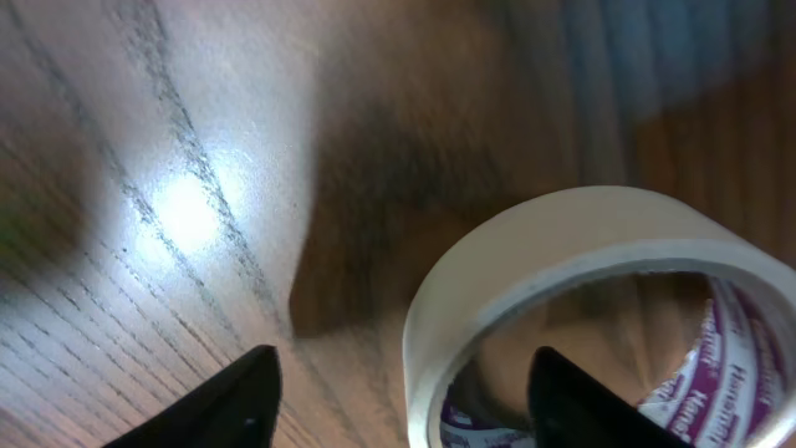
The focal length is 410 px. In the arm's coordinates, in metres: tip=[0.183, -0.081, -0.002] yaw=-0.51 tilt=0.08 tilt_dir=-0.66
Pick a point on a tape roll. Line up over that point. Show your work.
Tape roll: pixel (590, 234)
Where the gripper would land: (397, 367)
Gap right in the picture ~ 0.034 m
Gap up in the picture ~ 0.040 m
Picture right, in the arm's axes = (cos(yaw), sin(yaw)) = (cos(-0.51), sin(-0.51)) = (0.873, -0.488)
Picture up, in the arm's axes = (-sin(yaw), cos(yaw)) = (0.488, 0.873)
Move = gap right * picture right + gap up * picture up = 0.034 * (0.873, -0.488) + 0.040 * (0.488, 0.873) = (0.049, 0.018) m
Goal = tip + move = (0.183, -0.081) + (0.049, 0.018) = (0.232, -0.063) m
Length of the move = sqrt(0.049**2 + 0.018**2) = 0.052 m
Lined up to begin with (within 0.02 m)? 0.052 >= 0.02, so no
